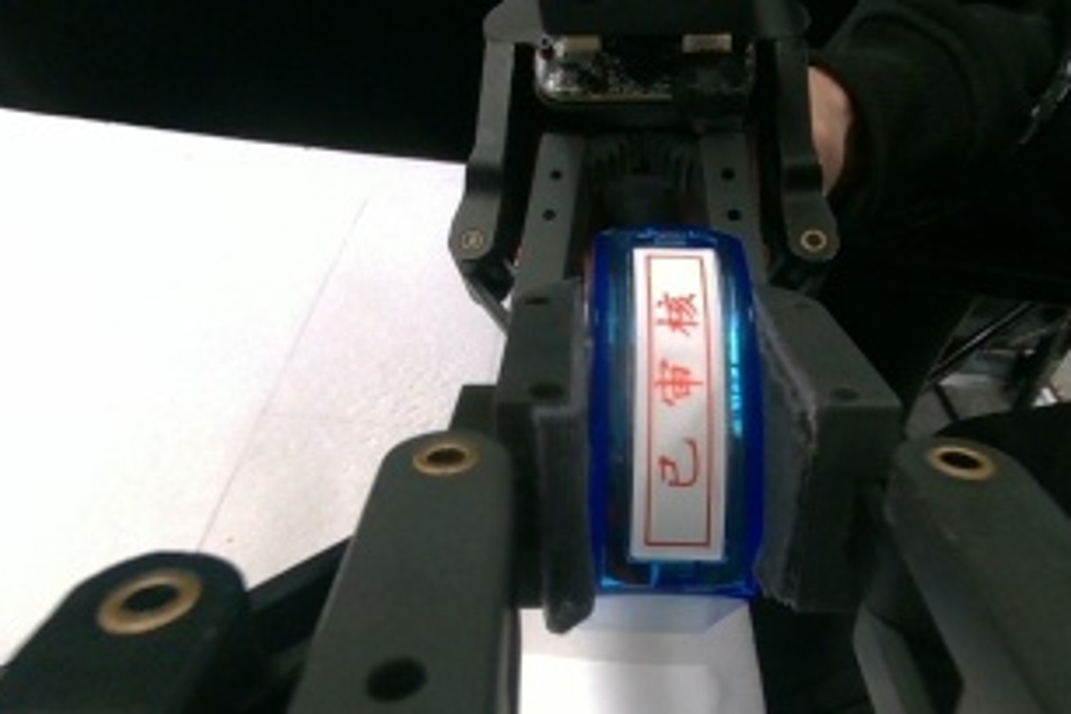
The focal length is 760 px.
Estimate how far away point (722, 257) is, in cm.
11.2
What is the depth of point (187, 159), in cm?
46.1
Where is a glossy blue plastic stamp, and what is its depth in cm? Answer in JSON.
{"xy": [677, 390], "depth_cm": 10.1}
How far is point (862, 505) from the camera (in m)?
0.085
